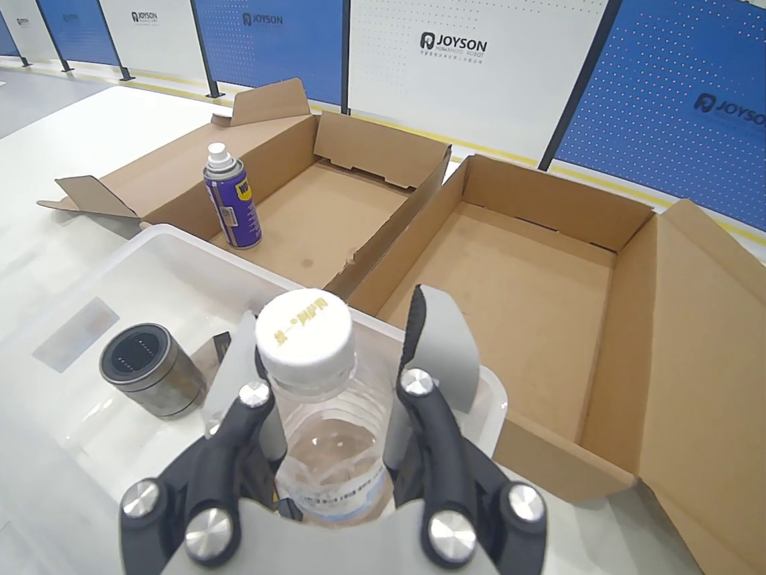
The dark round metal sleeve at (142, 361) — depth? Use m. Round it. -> 0.23 metres
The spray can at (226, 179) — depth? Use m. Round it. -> 0.32 metres
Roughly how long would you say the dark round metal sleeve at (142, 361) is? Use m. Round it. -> 0.08 metres
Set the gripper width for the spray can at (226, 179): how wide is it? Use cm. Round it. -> 4 centimetres
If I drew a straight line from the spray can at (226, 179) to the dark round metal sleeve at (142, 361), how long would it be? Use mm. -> 194 millimetres
